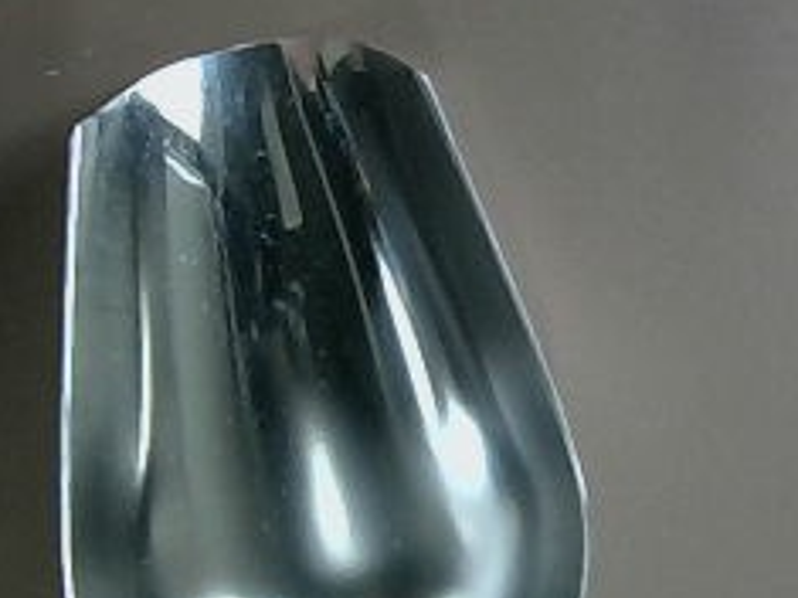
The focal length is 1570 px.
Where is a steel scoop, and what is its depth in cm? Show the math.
Pixel: (327, 501)
Edges: (66, 547), (582, 547)
Span in pixels = 582 - 66 = 516 px
Actual span ≈ 9.8 cm
Distance = focal length · actual span / span in pixels = 1570 · 9.8 / 516 = 29.8 cm
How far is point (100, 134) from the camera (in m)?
0.307
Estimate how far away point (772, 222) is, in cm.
33.6
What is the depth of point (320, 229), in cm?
31.1
